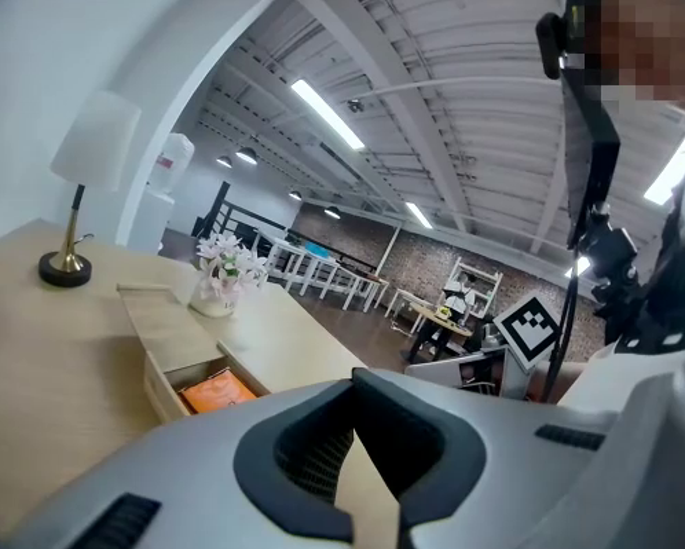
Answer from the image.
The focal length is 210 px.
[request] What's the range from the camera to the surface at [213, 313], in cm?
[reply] 47.2 cm
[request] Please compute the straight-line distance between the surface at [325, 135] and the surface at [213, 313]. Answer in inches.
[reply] 139.7 in
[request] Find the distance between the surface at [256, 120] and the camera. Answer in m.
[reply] 3.511 m
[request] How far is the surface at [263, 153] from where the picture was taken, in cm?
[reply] 447.3 cm
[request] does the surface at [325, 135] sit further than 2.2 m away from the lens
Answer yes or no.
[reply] Yes
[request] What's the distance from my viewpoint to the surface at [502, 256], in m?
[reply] 3.818 m
